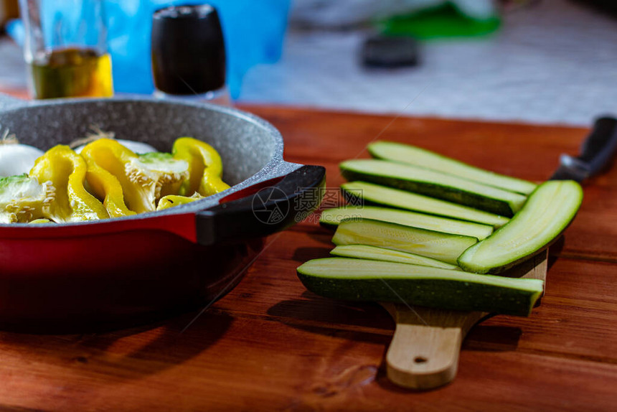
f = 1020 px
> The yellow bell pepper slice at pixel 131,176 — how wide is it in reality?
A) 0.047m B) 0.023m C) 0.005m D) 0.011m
A) 0.047m
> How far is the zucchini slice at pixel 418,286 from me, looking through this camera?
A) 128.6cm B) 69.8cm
B) 69.8cm
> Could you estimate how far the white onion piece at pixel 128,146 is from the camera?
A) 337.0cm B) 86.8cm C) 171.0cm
B) 86.8cm
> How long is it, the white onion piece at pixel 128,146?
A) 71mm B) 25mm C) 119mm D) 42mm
A) 71mm
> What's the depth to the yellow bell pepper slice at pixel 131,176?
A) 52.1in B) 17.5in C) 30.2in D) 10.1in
C) 30.2in
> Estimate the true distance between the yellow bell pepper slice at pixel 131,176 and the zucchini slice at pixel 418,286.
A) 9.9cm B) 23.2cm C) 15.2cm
B) 23.2cm
